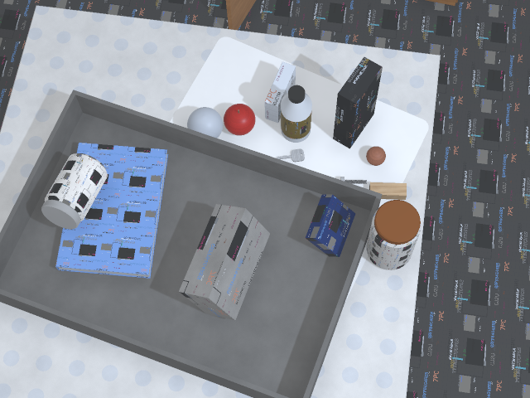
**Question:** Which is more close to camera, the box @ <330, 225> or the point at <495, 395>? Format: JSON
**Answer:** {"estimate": "box @ <330, 225>"}

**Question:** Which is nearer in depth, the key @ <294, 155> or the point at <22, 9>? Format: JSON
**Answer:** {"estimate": "key @ <294, 155>"}

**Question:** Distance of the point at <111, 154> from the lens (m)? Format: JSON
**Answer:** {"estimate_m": 1.81}

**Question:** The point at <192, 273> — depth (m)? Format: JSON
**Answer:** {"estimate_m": 1.64}

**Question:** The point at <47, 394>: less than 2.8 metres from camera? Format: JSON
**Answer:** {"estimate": true}

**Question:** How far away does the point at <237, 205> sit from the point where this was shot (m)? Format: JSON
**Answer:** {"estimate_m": 1.79}

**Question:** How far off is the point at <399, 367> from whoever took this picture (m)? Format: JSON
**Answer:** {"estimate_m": 1.67}

